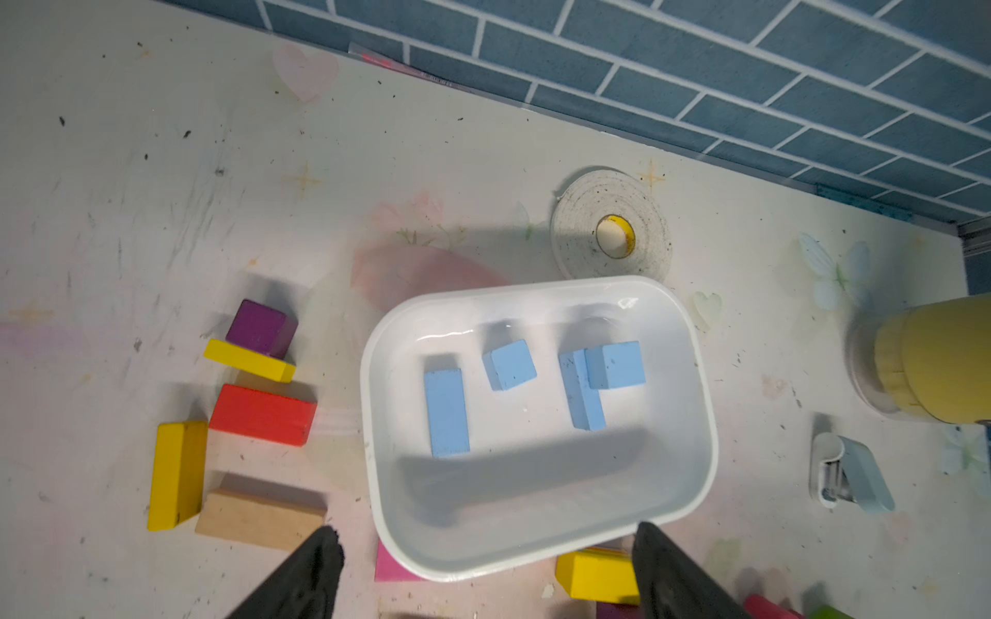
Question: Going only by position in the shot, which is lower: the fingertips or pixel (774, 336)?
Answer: the fingertips

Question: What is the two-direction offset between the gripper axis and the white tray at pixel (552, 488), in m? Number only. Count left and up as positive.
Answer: [-0.056, -0.148]

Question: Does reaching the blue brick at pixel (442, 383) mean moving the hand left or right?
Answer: left

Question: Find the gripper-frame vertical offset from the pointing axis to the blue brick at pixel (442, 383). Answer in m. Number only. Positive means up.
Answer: -0.065

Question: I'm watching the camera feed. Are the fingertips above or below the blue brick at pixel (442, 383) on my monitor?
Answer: below

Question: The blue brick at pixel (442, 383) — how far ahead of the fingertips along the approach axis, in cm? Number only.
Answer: 15.7

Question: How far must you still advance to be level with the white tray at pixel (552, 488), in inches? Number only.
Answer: 5.4

